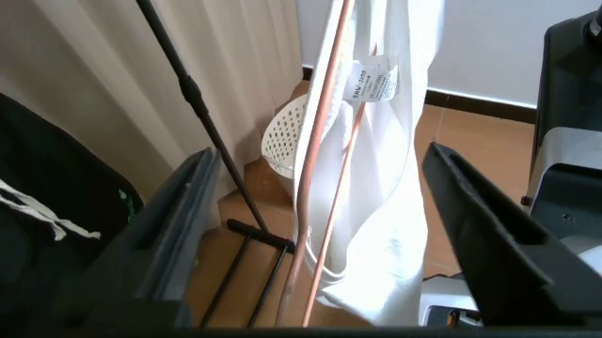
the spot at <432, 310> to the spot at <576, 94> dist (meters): 0.692
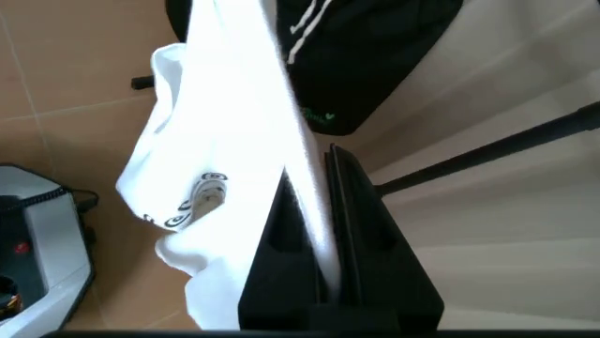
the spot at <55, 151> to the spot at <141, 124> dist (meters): 0.279
